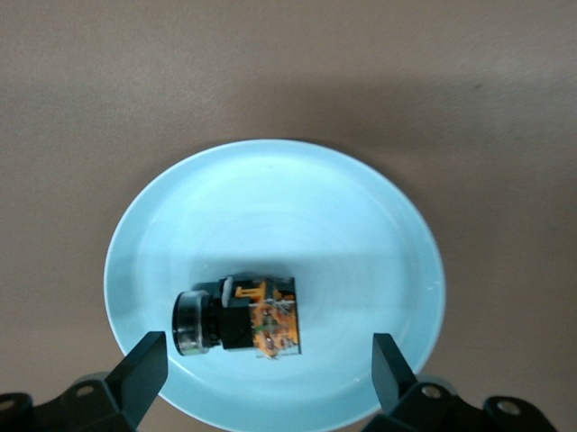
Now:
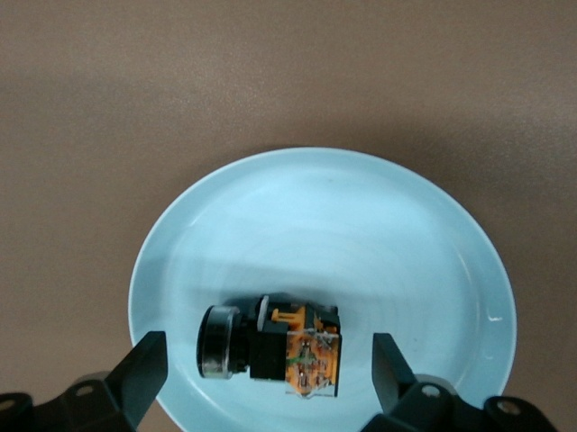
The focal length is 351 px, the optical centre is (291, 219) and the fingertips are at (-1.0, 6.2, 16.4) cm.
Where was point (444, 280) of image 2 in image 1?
[383, 243]
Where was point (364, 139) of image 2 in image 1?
[296, 124]
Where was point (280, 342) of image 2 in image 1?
[244, 314]
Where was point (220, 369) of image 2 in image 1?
[196, 346]
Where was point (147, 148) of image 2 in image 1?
[100, 157]
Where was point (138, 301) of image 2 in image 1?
[113, 296]
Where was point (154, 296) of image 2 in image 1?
[128, 290]
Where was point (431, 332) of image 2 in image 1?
[378, 289]
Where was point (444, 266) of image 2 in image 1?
[381, 231]
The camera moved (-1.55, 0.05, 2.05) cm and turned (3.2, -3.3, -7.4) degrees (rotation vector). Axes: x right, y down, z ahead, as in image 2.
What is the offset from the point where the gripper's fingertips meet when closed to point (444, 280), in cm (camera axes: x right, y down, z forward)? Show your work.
Same point in image 1: (383, 243)
Lens distortion: small
With the camera's turn undone = (383, 243) rotated by (-3.2, 3.3, 7.4) degrees = (400, 277)
Disparity in x = 400 - 444 = -44 px
Pixels from centre = 400 - 291 = 109 px
Depth = (focal length × move right - pixels from centre × move ahead) / disparity = (351 × (-1.55) - 109 × 2.05) / (-44) = (-544.05 - 223.45) / (-44) = -767.5 / (-44) = 17.4 cm
Right of the camera = (x - centre x) × depth / focal length = (444 - 291) × 17.4 / 351 = 7.6 cm
Down from the camera = (y - centre y) × depth / focal length = (280 - 219) × 17.4 / 351 = 3.0 cm
Offset = (right, down, depth) - fingertips = (7.6, 3.0, 17.4) - (-1.0, 6.2, 16.4) = (8.6, -3.2, 1.0) cm
Would closing now pinch that exact spot? no
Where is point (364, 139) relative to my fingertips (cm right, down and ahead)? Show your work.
Same point in image 1: (296, 124)
Lens distortion: small
With the camera's turn undone = (296, 124) rotated by (-3.2, 3.3, 7.4) degrees = (327, 147)
Disparity in x = 327 - 364 = -37 px
Pixels from centre = 327 - 291 = 36 px
Depth = (focal length × move right - pixels from centre × move ahead) / disparity = (351 × (-1.55) - 36 × 2.05) / (-37) = (-544.05 - 73.8) / (-37) = -617.85 / (-37) = 16.7 cm
Right of the camera = (x - centre x) × depth / focal length = (364 - 291) × 16.7 / 351 = 3.5 cm
Down from the camera = (y - centre y) × depth / focal length = (139 - 219) × 16.7 / 351 = -3.8 cm
Offset = (right, down, depth) - fingertips = (3.5, -3.8, 16.7) - (-1.0, 6.2, 16.4) = (4.5, -10.0, 0.3) cm
Would closing now pinch that exact spot? no
